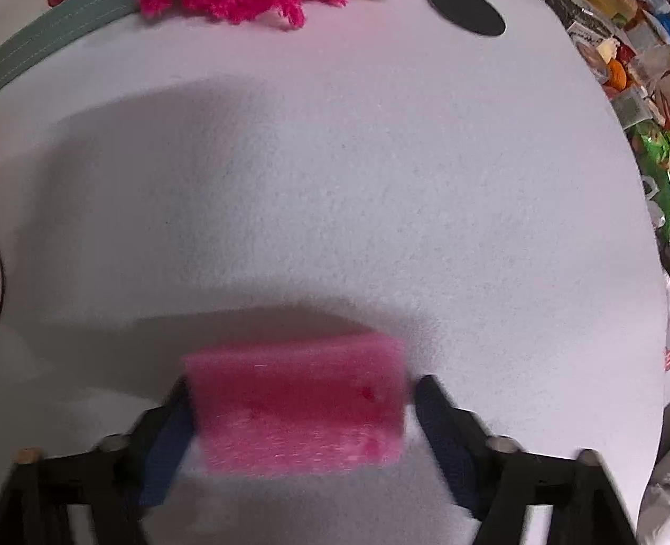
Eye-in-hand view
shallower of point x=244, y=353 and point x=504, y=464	point x=504, y=464
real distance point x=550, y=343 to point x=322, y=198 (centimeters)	13.0
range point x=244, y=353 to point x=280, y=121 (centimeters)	9.4
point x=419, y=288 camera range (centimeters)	12.7
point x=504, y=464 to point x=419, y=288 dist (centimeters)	7.7
